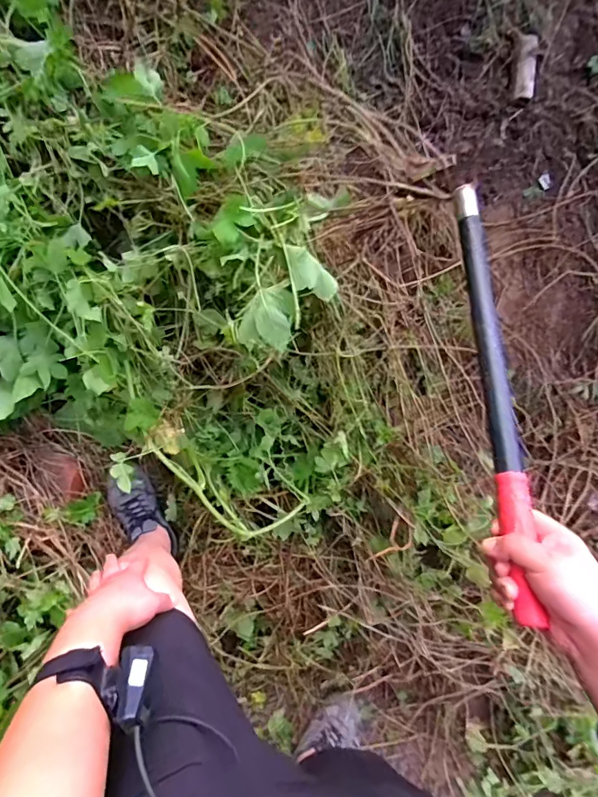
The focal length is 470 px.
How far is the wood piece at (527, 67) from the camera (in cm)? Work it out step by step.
Opposite edges: (529, 34), (521, 99)
Actual size ≈ 16.7 cm
Size in pixels = √((529 − 521)² + (99 − 34)²) = 65 px
Depth = focal length × actual size ÷ size in pixels = 470 × 16.7 ÷ 65 = 120.8 cm
